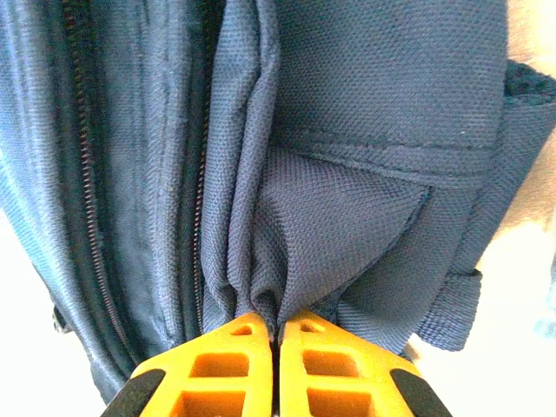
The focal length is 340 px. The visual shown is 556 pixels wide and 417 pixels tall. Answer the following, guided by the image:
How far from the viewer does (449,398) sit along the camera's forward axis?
0.129 meters

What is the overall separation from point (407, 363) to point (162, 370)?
0.047m

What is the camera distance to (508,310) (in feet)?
0.328

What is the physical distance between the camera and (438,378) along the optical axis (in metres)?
0.128

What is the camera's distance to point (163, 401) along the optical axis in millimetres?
54

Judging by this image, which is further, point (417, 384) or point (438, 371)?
point (438, 371)

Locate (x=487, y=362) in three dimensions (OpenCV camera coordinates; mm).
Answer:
(70, 52, 112)

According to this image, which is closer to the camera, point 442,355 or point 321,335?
point 321,335

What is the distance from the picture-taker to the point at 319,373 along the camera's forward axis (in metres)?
0.073

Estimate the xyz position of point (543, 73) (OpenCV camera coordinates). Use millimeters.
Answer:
(57, -29, 73)

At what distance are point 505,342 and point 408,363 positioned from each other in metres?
0.061

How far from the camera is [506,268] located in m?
0.095

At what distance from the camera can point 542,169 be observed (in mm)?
81

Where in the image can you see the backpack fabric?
(347, 130)

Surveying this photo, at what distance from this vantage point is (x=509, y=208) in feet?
0.291
